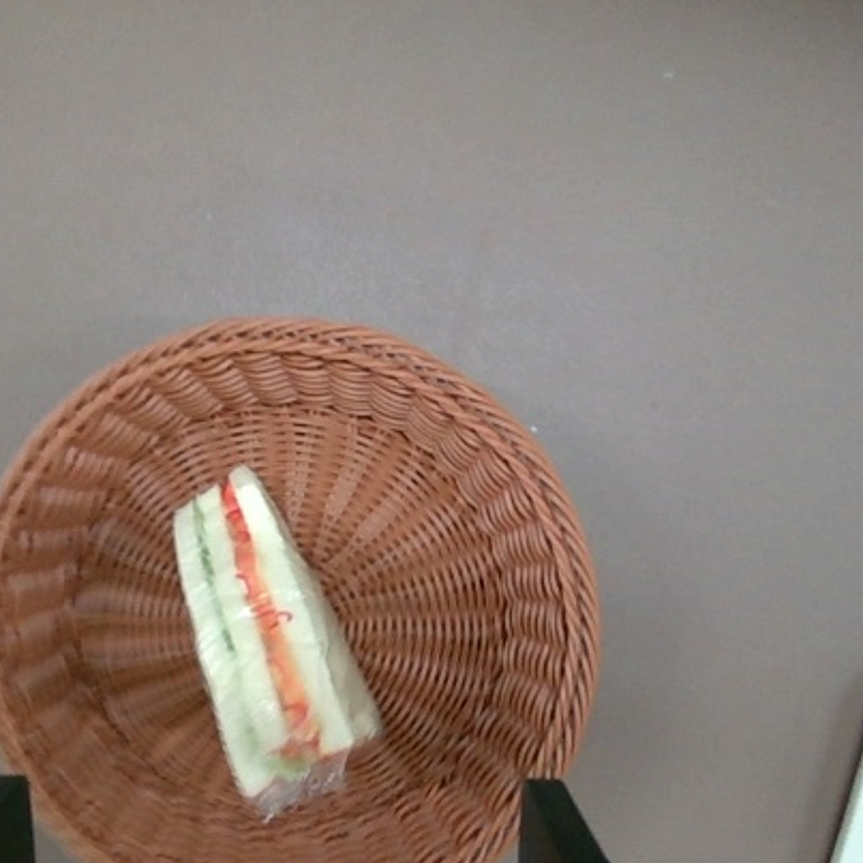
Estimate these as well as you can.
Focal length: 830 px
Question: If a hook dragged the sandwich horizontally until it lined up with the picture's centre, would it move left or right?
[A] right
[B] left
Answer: A

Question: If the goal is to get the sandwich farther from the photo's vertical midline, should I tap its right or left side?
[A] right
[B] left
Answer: A

